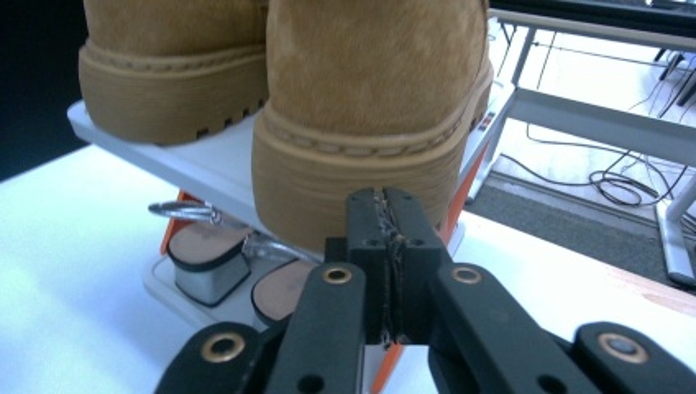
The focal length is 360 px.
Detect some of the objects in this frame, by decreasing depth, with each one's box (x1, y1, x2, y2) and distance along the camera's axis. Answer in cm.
1. white shoe rack: [67, 80, 514, 330]; 18.4 cm
2. tan suede boot: [79, 0, 268, 144]; 18.1 cm
3. tan suede boot: [253, 0, 492, 251]; 12.2 cm
4. metal ring: [323, 268, 353, 284]; 8.9 cm
5. metal ring: [451, 266, 483, 284]; 8.6 cm
6. metal ring: [200, 332, 245, 363]; 6.7 cm
7. metal ring: [598, 333, 648, 364]; 6.5 cm

